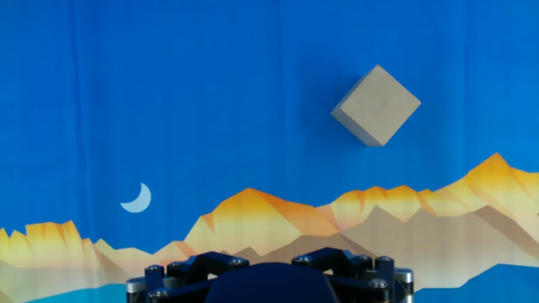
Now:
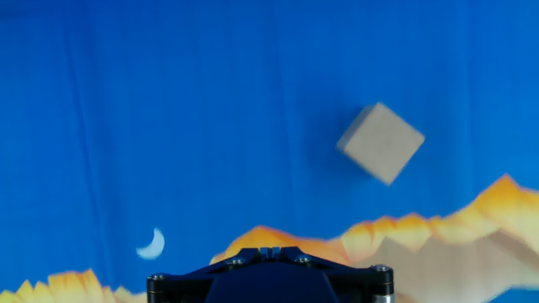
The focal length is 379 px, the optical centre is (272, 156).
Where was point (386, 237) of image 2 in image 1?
[376, 207]
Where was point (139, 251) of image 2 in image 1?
[123, 205]
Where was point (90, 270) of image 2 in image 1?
[71, 221]
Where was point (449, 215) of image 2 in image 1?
[439, 188]
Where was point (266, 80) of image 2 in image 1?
[266, 40]
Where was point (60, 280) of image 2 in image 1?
[38, 230]
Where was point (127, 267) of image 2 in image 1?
[110, 221]
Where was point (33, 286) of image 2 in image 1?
[9, 235]
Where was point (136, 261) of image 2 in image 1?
[119, 215]
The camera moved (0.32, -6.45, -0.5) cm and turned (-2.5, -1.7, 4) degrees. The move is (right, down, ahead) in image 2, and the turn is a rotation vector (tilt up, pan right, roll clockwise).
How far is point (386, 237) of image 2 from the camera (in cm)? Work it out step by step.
Same point in image 1: (376, 207)
Lens distortion: small
With the camera's turn undone = (376, 207) rotated by (2.5, 1.7, -4) degrees = (390, 183)
Disparity in y = 183 - 237 = -54 px
Pixels from centre = 183 - 156 = 27 px
Depth = (focal length * move down - pixels from centre * move ahead) / disparity = (379 * (-6.45) - 27 * (-0.5)) / (-54) = (-2444.55 - (-13.5)) / (-54) = -2431.05 / (-54) = 45.0 cm
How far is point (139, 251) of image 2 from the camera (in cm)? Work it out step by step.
Same point in image 1: (123, 205)
Lens distortion: small
With the camera's turn undone = (123, 205) rotated by (2.5, 1.7, -4) degrees = (140, 198)
Disparity in y = 198 - 251 = -53 px
Pixels from centre = 198 - 156 = 42 px
Depth = (focal length * move down - pixels from centre * move ahead) / disparity = (379 * (-6.45) - 42 * (-0.5)) / (-53) = (-2444.55 - (-21)) / (-53) = -2423.55 / (-53) = 45.7 cm
